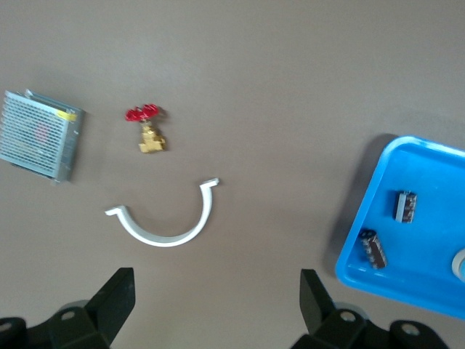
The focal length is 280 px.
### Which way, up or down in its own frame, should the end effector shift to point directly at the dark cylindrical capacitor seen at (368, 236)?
Go down.

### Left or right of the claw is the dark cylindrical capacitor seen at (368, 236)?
Confirmed: right.

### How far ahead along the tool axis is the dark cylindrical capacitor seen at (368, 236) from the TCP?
29.3 cm forward.

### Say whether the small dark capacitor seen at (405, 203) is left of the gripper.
No.

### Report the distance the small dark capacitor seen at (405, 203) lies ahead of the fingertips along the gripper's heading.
The small dark capacitor seen at (405, 203): 27.6 cm.

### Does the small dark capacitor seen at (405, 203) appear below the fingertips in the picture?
No.

